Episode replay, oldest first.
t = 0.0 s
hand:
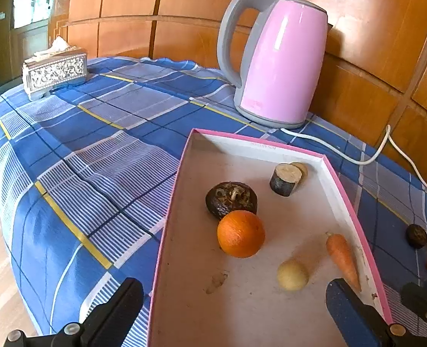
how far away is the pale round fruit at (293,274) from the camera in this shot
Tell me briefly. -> Looks like 6.3 inches.
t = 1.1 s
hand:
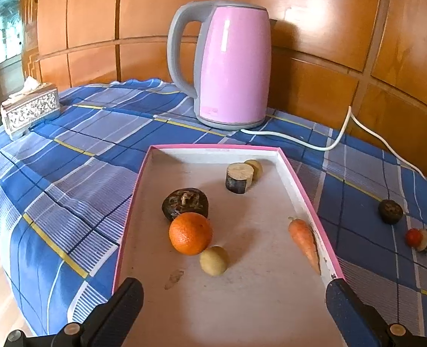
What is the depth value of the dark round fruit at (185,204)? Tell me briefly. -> About 9.0 inches from the camera.
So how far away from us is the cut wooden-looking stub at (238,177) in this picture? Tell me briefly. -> Somewhere near 10.8 inches.
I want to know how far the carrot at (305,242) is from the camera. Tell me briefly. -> Depth: 8.1 inches.
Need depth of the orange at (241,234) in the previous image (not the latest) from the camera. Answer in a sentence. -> The depth is 6.6 inches.
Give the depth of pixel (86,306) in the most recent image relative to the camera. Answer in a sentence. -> It's about 6.3 inches away.
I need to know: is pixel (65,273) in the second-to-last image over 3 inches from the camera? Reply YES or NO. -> YES
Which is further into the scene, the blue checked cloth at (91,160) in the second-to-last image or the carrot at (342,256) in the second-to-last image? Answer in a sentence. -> The farther one is the blue checked cloth.
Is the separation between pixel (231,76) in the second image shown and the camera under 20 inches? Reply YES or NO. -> YES
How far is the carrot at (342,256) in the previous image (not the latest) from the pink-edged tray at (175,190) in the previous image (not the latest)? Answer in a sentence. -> I get 6.6 inches.
